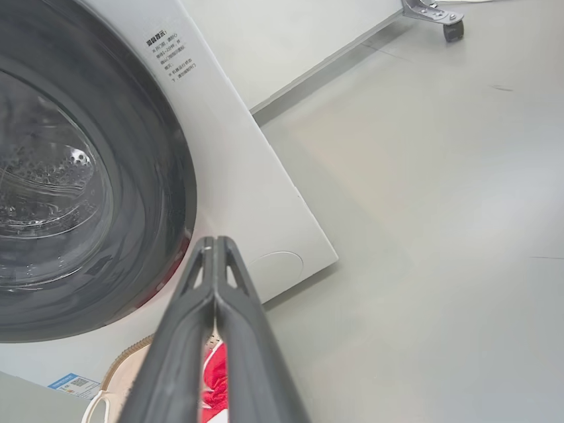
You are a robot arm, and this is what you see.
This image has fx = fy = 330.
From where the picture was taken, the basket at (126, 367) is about 0.512 m away.
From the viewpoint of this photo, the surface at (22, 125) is 0.339 m away.
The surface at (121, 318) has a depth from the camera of 0.501 m.
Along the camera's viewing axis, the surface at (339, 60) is 1.110 m out.
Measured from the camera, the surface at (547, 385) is 0.396 m away.
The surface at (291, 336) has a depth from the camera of 0.584 m.
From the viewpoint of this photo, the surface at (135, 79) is 0.319 m away.
